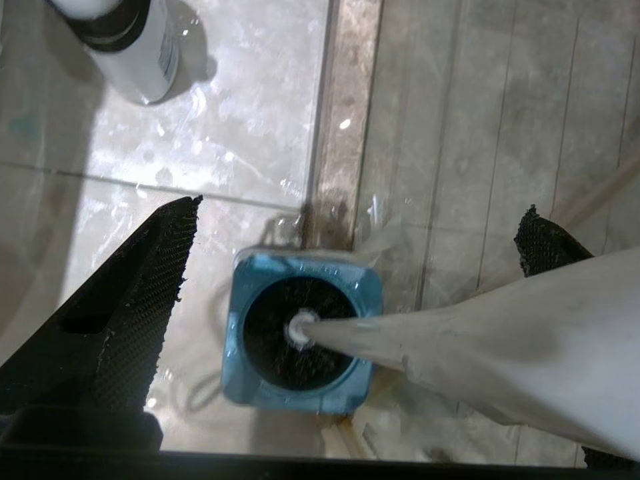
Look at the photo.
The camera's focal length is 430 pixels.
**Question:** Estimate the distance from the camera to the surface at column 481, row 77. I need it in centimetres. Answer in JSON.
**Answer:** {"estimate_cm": 44.6}

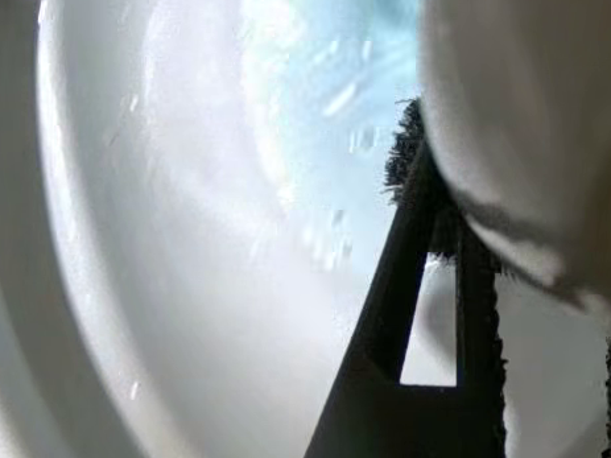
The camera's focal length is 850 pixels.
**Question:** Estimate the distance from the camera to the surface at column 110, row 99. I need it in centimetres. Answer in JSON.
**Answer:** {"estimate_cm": 38.7}

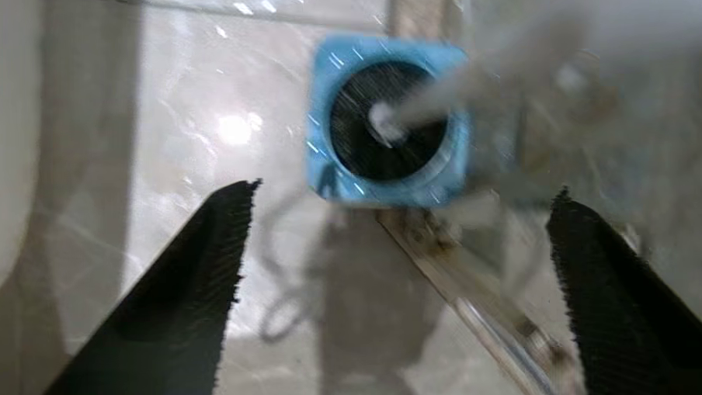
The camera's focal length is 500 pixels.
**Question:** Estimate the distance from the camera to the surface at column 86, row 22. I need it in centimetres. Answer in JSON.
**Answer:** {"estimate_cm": 42.2}

